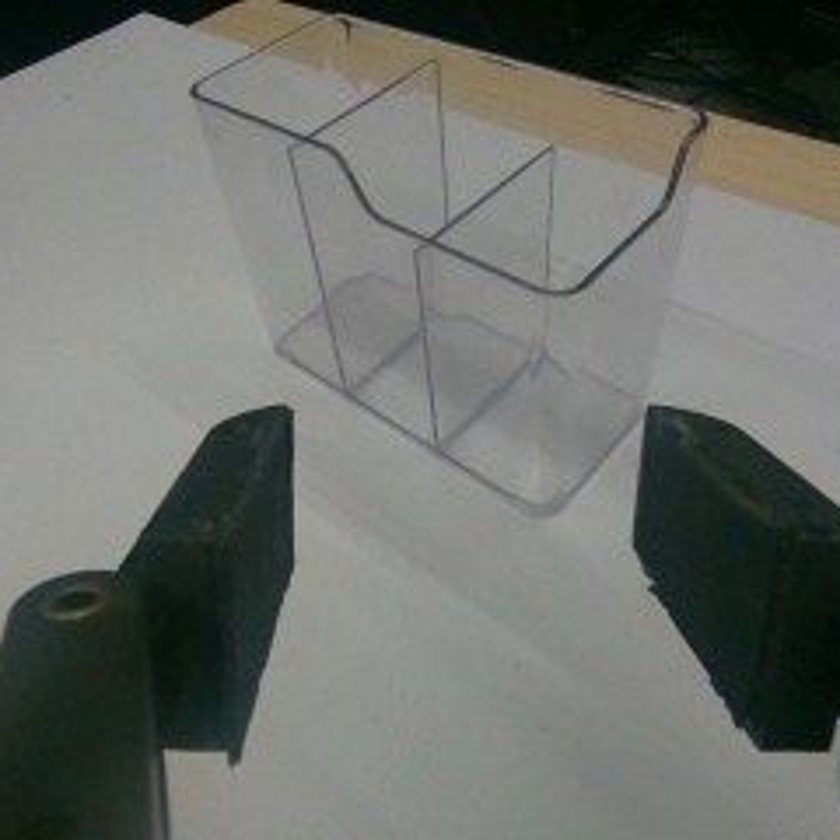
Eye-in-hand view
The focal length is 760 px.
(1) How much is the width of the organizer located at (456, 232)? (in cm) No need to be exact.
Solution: 13 cm
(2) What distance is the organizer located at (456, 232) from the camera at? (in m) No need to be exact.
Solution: 0.19 m
